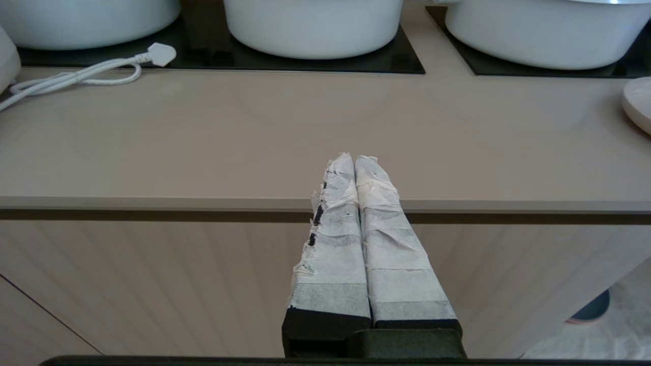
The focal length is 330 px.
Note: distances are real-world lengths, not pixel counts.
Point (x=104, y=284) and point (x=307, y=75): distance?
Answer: roughly 39.9 cm
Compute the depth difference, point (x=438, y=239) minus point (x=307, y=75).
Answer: roughly -13.1 cm
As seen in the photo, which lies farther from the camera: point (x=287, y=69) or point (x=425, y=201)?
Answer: point (x=287, y=69)
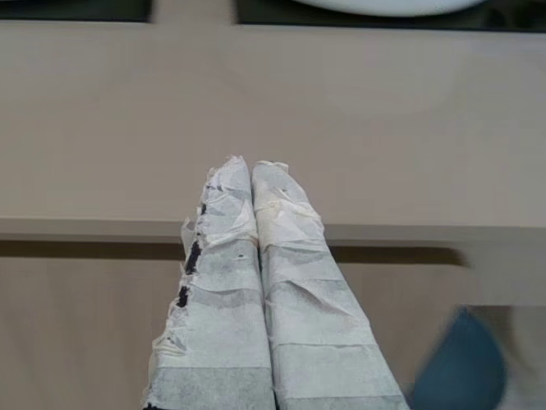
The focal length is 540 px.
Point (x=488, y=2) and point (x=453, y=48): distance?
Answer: roughly 11.9 cm
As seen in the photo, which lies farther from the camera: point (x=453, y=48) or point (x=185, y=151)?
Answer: point (x=453, y=48)
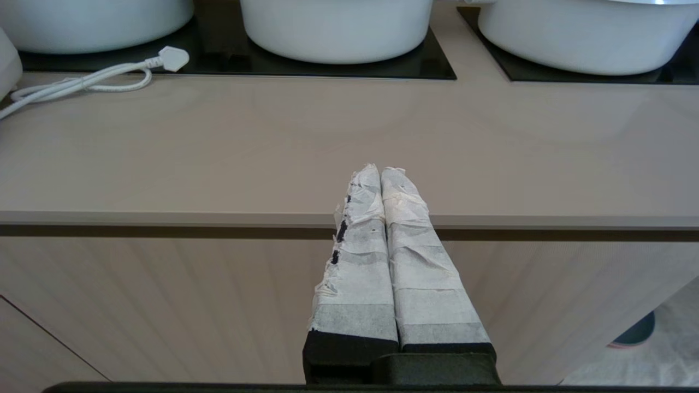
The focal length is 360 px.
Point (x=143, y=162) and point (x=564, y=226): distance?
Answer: roughly 42.9 cm
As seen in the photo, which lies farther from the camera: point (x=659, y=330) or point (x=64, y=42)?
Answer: point (x=659, y=330)
